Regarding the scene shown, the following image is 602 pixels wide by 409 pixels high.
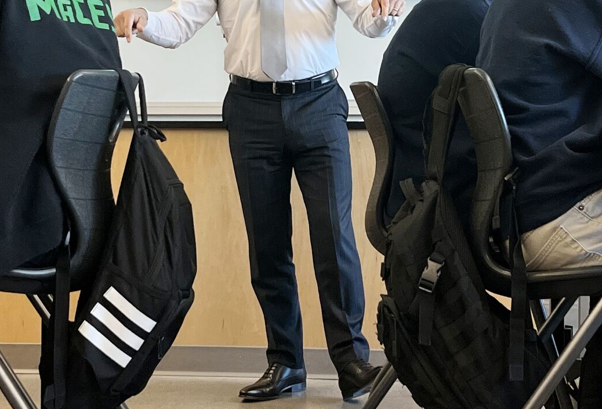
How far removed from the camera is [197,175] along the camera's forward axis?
11.9ft

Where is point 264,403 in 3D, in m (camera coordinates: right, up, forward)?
(-0.11, -0.60, 3.03)

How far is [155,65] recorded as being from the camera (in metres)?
3.68

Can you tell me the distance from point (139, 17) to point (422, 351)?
4.88 feet

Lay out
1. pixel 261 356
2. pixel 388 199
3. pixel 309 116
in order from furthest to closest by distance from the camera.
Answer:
pixel 261 356 → pixel 309 116 → pixel 388 199

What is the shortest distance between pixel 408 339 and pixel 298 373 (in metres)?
1.59

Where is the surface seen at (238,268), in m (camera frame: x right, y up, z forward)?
(-0.23, -0.23, 3.64)

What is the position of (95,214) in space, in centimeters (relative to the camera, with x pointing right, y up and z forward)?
(-37, -2, 176)

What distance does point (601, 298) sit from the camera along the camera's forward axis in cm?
152

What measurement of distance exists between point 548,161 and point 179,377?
7.26 feet

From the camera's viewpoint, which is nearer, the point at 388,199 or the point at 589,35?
the point at 589,35

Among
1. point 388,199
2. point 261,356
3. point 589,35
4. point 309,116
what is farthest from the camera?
point 261,356

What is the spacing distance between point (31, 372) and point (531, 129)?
2.54m

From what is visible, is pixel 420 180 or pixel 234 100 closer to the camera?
pixel 420 180

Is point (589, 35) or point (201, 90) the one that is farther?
point (201, 90)

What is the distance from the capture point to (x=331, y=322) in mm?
3076

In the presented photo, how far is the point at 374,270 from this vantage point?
3.59 m

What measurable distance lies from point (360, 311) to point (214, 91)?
1065mm

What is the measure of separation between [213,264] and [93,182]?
75.2 inches

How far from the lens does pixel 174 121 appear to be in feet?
12.0

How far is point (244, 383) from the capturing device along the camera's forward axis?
343 centimetres

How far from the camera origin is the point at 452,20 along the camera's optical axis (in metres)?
2.15

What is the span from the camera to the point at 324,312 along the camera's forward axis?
310cm
